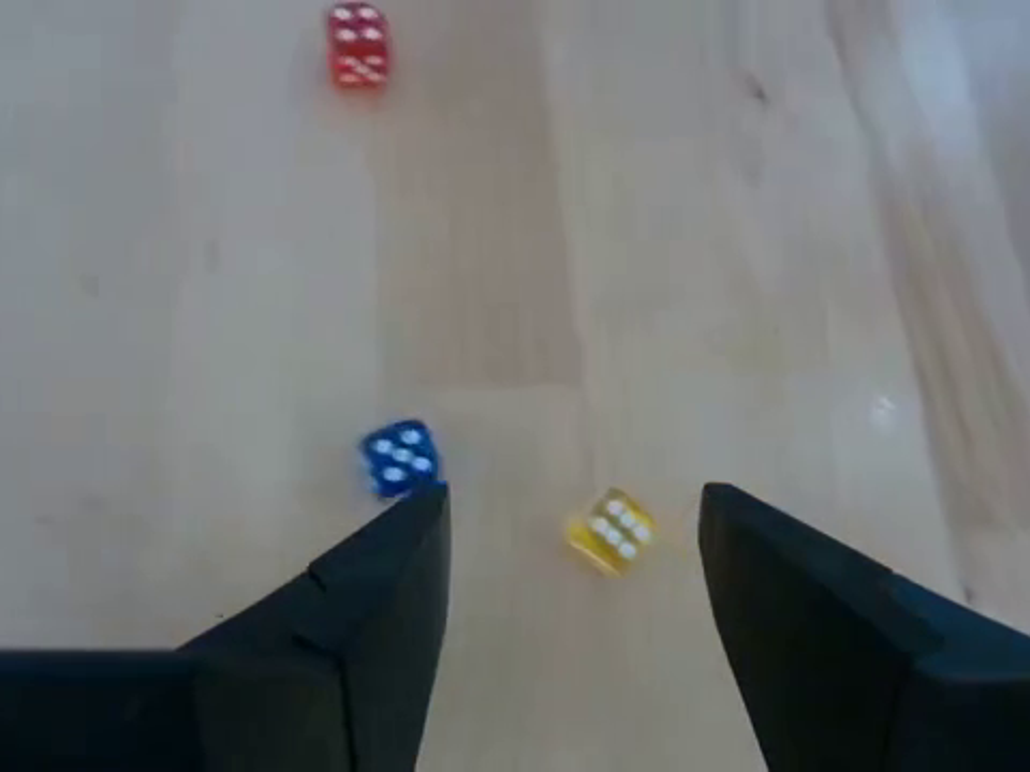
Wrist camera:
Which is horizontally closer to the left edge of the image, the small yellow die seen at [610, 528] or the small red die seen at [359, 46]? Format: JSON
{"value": "the small red die"}
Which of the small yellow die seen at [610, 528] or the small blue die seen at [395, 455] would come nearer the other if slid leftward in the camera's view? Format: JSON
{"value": "the small yellow die"}
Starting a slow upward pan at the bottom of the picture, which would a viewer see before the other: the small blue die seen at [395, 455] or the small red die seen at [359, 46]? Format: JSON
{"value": "the small blue die"}
